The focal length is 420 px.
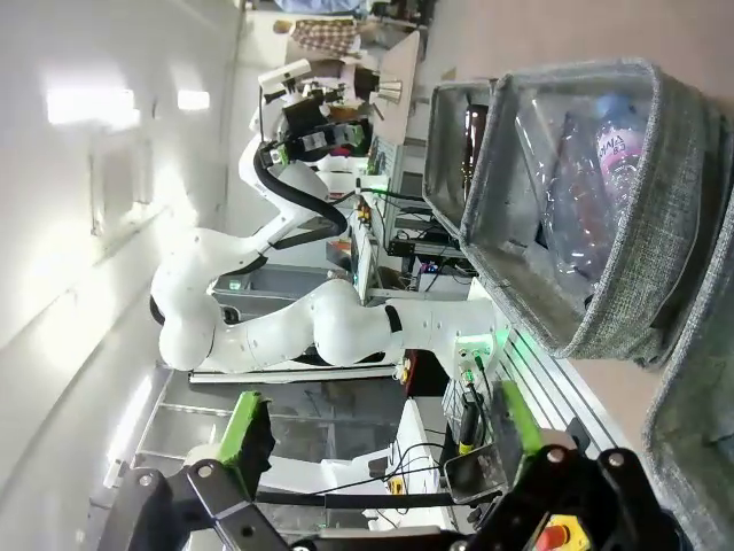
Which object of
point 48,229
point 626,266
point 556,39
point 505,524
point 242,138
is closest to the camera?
point 505,524

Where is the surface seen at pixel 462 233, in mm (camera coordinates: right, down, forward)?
(117, -60, 495)

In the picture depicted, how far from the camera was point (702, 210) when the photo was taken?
21.0cm

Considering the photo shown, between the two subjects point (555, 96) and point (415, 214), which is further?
point (415, 214)

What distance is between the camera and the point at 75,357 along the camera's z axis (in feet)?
6.628

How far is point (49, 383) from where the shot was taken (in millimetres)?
1749

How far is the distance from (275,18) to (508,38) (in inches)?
200.87

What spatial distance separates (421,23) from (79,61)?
2.993m

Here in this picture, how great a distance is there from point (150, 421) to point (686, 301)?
3917 millimetres

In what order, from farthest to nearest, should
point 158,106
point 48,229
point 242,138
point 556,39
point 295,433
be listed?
point 242,138 > point 295,433 > point 158,106 > point 48,229 > point 556,39

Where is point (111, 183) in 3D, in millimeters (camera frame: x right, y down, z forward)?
(-1707, -668, 2359)

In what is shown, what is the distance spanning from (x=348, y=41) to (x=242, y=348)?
3820mm

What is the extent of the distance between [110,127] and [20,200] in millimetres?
988

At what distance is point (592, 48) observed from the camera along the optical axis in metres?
0.370

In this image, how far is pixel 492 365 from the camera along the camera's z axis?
2.772 ft

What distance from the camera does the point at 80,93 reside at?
181.5 centimetres

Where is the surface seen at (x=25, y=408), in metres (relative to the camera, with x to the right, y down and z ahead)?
(-1.725, 0.631, 1.519)

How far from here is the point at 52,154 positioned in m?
1.669

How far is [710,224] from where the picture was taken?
0.701ft

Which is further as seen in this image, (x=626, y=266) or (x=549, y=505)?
(x=626, y=266)

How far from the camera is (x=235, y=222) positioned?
211.10 inches

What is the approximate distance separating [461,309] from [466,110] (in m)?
0.414

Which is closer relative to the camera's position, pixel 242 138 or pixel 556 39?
pixel 556 39
